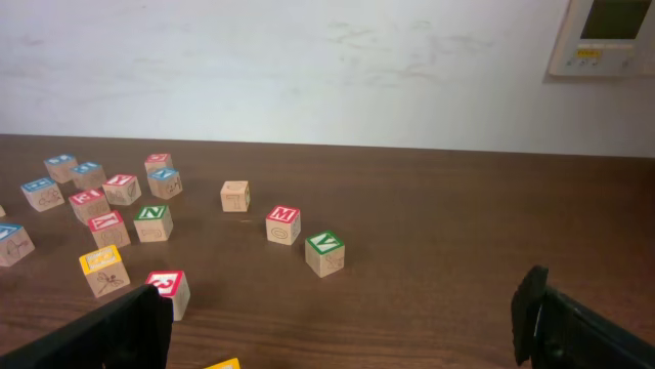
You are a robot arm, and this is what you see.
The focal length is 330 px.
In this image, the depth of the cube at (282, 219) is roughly 37.0 cm.
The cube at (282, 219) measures 3.8 cm across.
